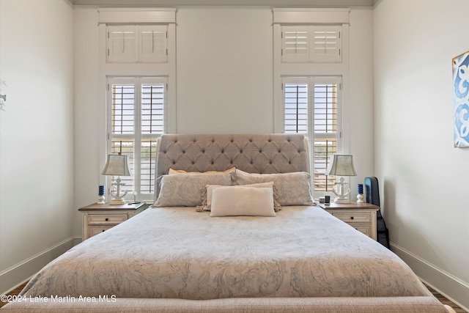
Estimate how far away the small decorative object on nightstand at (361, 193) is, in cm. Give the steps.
Edges: (360, 183), (360, 203)
Physical size ≈ 22.8 cm
Apparent size = 203 − 183 = 20 px
Focal length ≈ 280 px
Depth = focal length × physical size / apparent size = 280 × 22.8 / 20 = 319.2 cm
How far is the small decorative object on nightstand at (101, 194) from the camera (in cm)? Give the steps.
Edges: (101, 185), (101, 203)
Physical size ≈ 21.9 cm
Apparent size = 203 − 185 = 18 px
Depth = focal length × physical size / apparent size = 280 × 21.9 / 18 = 340.7 cm
